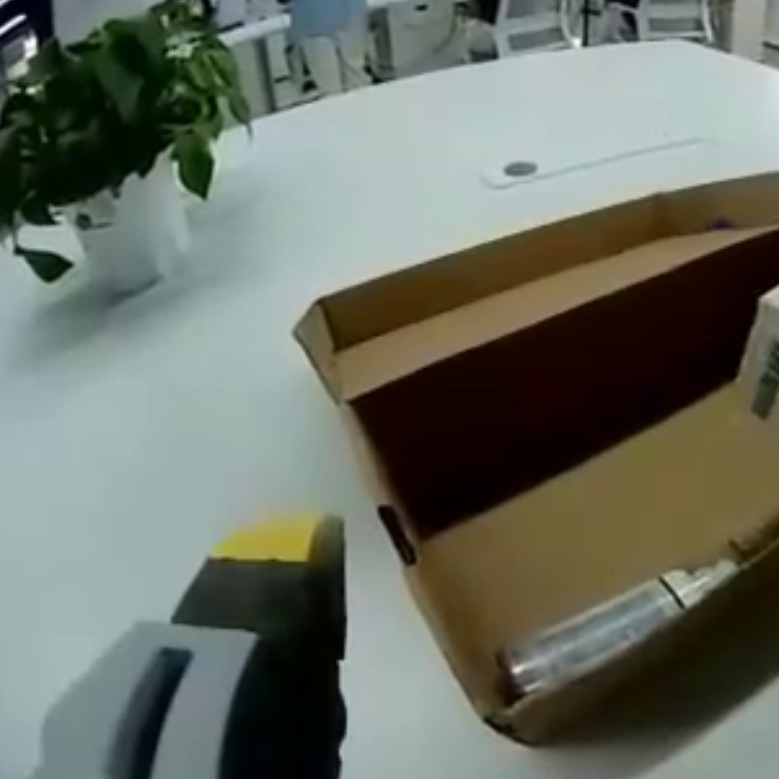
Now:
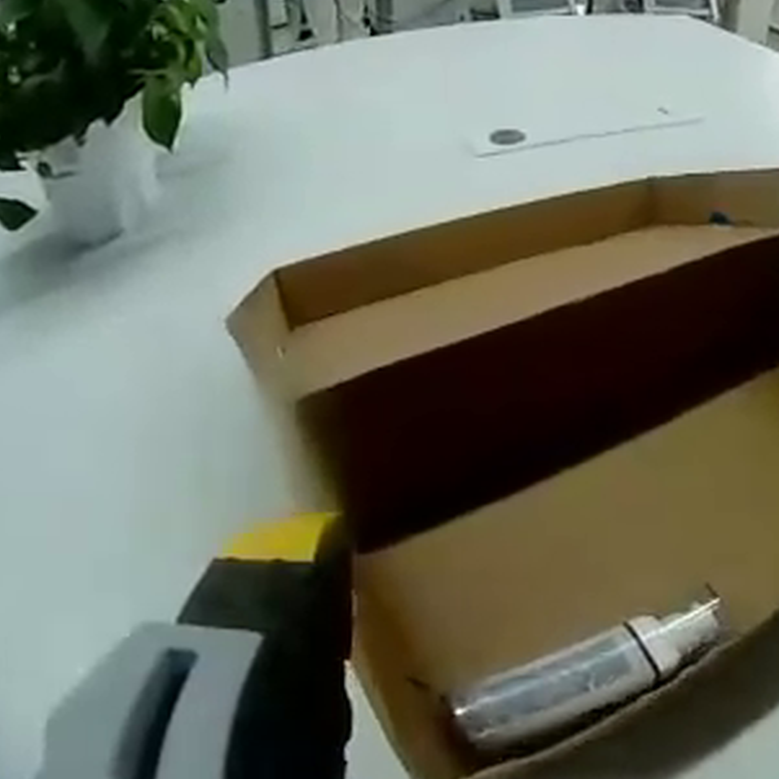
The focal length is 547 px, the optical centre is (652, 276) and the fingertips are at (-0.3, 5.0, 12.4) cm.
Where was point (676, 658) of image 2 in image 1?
[702, 597]
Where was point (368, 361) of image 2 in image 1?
[408, 366]
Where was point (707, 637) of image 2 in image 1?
[729, 579]
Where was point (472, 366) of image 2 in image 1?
[500, 367]
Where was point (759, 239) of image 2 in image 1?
[754, 236]
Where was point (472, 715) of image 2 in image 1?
[526, 672]
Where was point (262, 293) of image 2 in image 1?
[312, 318]
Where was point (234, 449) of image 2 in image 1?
[290, 459]
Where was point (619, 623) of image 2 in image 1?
[654, 577]
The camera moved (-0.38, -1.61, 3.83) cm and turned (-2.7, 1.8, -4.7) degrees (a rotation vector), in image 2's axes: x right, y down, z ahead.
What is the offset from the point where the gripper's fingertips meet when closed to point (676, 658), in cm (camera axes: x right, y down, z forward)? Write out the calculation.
Same point in image 1: (702, 597)
Lens distortion: too large to triangulate
Depth by eye ≈ 17.6 cm
Right of the camera ≈ 1.0 cm
Down from the camera ≈ 15.0 cm
Offset = (right, down, depth) − fingertips = (1.0, 15.0, 17.6) − (-0.3, 5.0, 12.4) = (1.3, 10.0, 5.2) cm
Between the fingers? no
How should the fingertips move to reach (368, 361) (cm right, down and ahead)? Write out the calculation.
Same point in image 1: (408, 366)
Lens distortion: too large to triangulate
Depth by eye ≈ 20.5 cm
Right of the camera ≈ -11.9 cm
Down from the camera ≈ 3.6 cm
Offset = (right, down, depth) − fingertips = (-11.9, 3.6, 20.5) − (-0.3, 5.0, 12.4) = (-11.6, -1.4, 8.1) cm
Between the fingers? no
